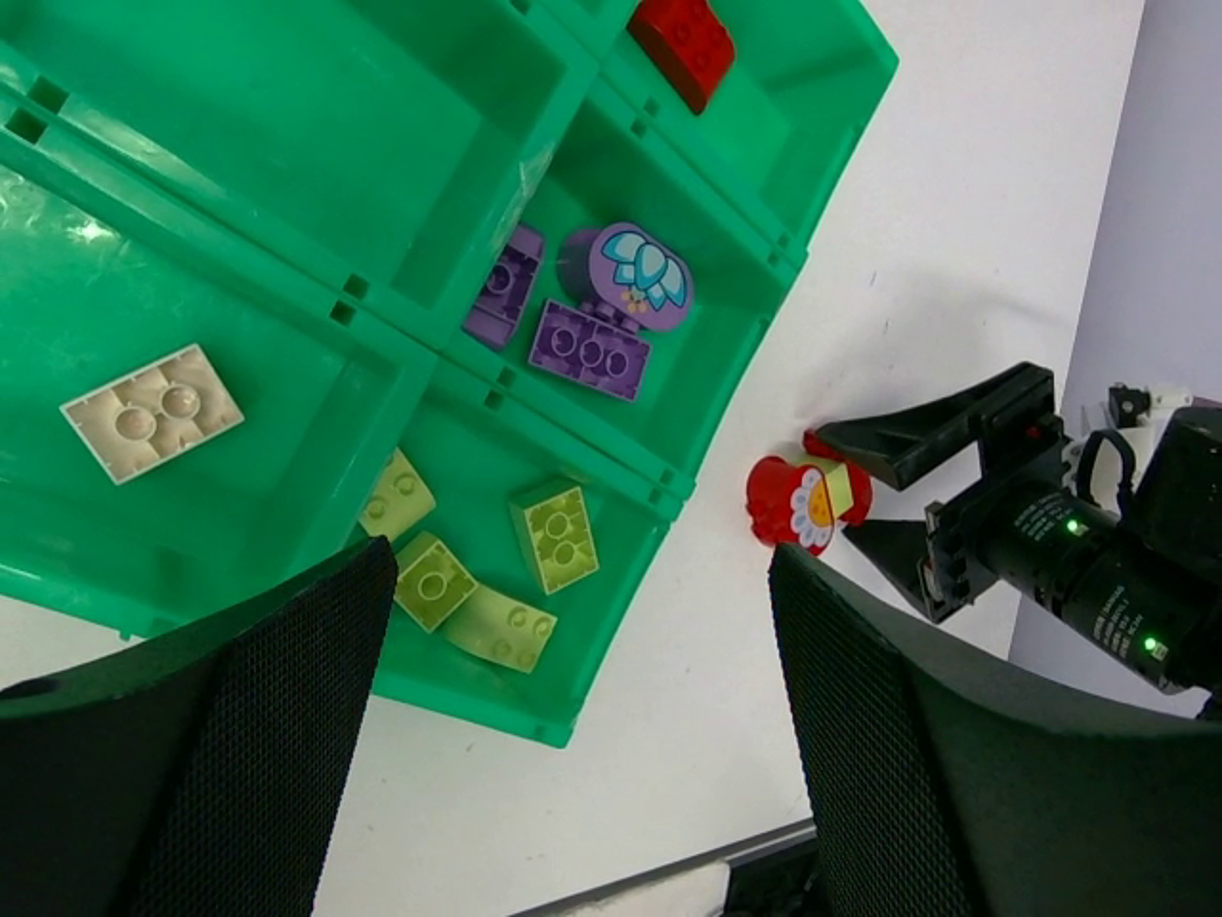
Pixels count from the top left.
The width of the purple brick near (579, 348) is 31 mm.
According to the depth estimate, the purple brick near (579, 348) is 355 mm from the camera.
